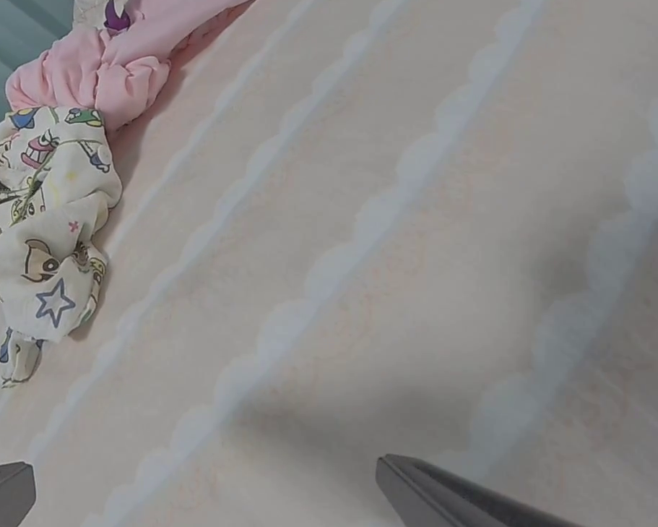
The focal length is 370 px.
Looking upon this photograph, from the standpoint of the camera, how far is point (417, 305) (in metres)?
0.130

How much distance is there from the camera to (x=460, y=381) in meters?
0.114

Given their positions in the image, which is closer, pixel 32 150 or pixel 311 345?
pixel 311 345

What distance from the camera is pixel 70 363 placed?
192 millimetres

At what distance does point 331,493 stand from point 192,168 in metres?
0.193

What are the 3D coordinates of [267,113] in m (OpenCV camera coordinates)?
(-0.032, -0.087, 0.210)

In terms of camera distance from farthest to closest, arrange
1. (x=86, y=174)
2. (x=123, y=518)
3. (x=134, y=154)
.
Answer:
1. (x=134, y=154)
2. (x=86, y=174)
3. (x=123, y=518)

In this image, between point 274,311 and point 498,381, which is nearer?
point 498,381

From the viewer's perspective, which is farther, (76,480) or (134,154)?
(134,154)

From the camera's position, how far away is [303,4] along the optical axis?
0.249 m

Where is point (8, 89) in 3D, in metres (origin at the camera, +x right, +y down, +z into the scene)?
(-0.310, -0.191, 0.268)

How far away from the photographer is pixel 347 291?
0.467 feet

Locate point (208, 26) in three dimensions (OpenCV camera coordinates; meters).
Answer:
(-0.094, -0.215, 0.294)

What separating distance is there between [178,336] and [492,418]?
0.134 meters

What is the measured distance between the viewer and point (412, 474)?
82 millimetres

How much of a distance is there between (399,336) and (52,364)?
22.5 cm

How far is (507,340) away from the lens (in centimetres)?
11.4

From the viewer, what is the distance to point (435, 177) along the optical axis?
0.148 metres

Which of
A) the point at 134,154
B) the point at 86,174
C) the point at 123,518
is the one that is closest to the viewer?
the point at 123,518

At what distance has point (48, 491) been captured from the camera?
15.3 centimetres

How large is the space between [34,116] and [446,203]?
0.321m

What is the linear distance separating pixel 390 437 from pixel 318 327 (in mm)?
47

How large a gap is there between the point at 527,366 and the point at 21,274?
0.253m
